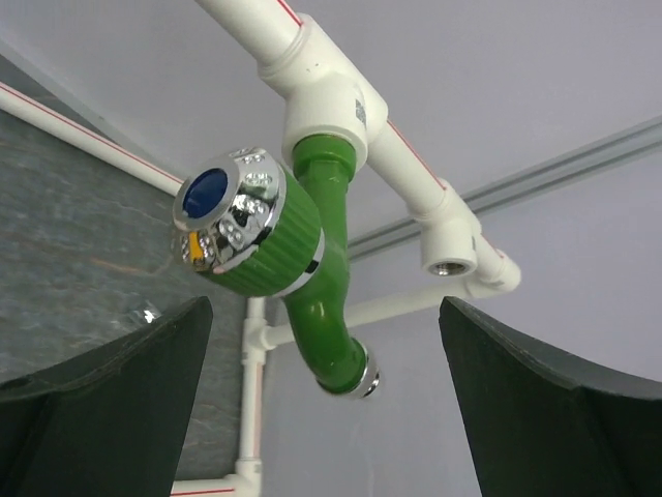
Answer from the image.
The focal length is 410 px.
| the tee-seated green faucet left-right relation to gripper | left |
